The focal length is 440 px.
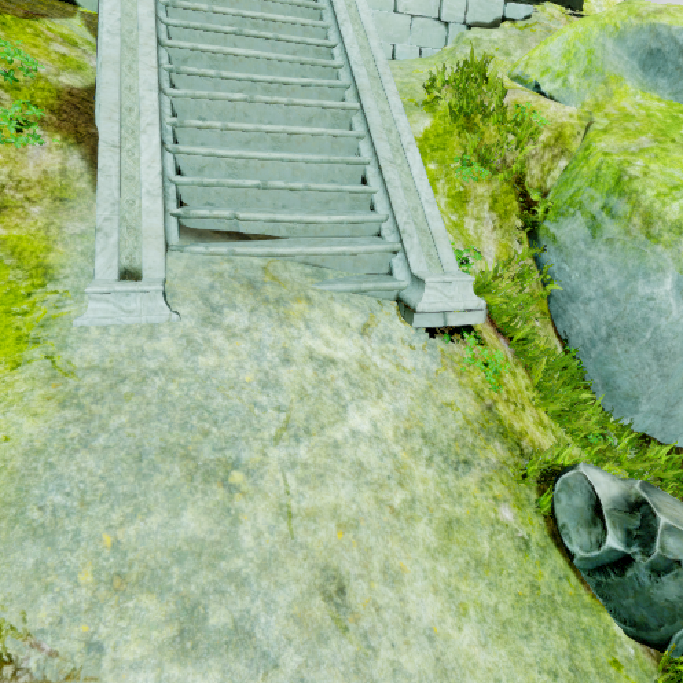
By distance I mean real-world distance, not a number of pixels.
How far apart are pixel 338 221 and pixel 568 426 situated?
3.06 meters

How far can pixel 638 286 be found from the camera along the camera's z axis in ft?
15.5

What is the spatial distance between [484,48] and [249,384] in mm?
7801

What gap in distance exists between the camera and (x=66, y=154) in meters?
4.15

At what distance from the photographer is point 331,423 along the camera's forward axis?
3.08 metres

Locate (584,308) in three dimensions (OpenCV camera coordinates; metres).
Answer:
(2.99, -0.39, 5.24)

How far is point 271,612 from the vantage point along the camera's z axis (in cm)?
223

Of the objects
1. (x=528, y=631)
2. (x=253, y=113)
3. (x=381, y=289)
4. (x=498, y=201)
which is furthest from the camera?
(x=498, y=201)

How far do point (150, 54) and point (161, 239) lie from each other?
7.70 ft

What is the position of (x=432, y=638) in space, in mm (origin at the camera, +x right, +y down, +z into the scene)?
(530, 1729, 2389)

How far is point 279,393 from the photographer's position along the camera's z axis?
10.2ft

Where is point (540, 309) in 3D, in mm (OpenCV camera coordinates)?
(2587, -395, 5560)

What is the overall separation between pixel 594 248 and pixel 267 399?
4.37 meters

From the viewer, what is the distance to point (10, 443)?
8.06 ft

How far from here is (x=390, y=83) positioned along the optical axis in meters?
5.39

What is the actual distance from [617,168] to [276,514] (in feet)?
18.4

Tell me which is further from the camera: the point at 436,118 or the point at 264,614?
the point at 436,118

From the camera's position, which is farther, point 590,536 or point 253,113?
point 253,113

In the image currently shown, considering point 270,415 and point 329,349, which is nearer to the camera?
point 270,415

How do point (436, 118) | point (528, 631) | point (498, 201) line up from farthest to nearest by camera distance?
point (436, 118)
point (498, 201)
point (528, 631)

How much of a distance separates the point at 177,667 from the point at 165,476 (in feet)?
3.12

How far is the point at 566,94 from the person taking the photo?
21.9ft

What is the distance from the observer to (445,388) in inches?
146
